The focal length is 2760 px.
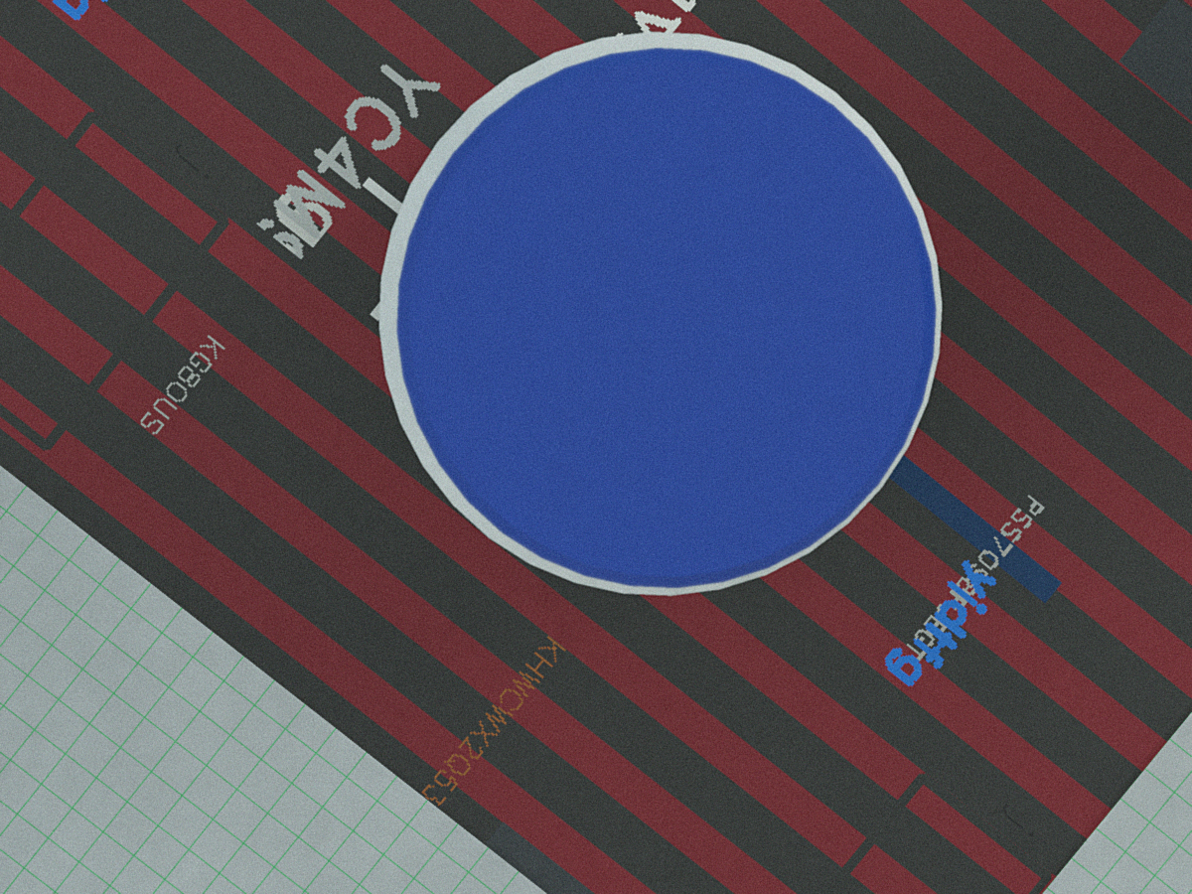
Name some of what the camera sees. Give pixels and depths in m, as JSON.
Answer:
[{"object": "jar", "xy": [660, 313], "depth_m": 0.413}]

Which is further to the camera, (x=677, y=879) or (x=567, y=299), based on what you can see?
(x=677, y=879)

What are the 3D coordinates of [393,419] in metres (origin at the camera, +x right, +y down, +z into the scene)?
(-0.040, -0.005, 0.551)

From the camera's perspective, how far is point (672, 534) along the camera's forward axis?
1.363ft

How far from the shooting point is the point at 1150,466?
556mm

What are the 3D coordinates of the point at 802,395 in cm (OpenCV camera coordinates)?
(3.1, -0.8, 41.4)

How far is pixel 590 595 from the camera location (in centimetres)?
55.5

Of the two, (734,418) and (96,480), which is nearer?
(734,418)

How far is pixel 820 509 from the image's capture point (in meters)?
0.416

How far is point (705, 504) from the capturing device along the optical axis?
0.415 meters

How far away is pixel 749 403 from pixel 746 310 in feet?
0.046

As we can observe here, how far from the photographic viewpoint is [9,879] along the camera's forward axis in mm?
1217

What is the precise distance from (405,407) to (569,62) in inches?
2.34

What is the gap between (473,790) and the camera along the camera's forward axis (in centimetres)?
55.7

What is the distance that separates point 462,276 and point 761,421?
0.050 m

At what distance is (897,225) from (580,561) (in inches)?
2.72

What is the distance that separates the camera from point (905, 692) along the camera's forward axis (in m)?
0.558
